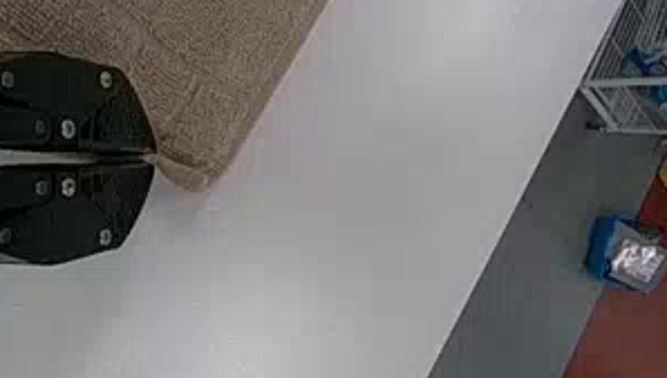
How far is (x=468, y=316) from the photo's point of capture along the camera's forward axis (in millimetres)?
1520

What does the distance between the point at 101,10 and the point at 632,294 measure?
2.244m

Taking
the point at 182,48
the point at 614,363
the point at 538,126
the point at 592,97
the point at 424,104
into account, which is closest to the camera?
the point at 182,48

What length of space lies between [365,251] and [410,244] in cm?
3.1

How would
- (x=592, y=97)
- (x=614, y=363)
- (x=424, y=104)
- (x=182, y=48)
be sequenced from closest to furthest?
(x=182, y=48) < (x=424, y=104) < (x=592, y=97) < (x=614, y=363)

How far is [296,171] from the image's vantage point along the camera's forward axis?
0.242m

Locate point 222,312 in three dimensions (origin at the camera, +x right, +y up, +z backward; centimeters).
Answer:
(-5.3, -5.8, -23.3)

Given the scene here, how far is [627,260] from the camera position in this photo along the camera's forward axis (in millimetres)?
1695

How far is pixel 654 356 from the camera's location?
2133 millimetres

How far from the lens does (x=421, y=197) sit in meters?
0.285

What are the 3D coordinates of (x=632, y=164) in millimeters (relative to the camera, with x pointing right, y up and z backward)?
(1120, 95, -1850)

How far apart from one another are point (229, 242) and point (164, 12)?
0.108 metres

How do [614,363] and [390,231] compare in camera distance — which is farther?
[614,363]

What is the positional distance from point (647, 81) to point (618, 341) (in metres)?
1.151

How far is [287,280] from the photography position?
0.815 ft

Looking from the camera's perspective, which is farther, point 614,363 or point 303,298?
point 614,363

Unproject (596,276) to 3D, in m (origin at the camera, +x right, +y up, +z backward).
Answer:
(0.907, -0.299, -1.728)

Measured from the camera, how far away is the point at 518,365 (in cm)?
167.3

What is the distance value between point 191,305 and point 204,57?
0.373 ft

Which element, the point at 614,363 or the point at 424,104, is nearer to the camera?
the point at 424,104

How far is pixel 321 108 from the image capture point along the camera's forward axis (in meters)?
0.243

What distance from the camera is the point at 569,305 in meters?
1.773

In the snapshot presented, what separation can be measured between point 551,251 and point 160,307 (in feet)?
5.504
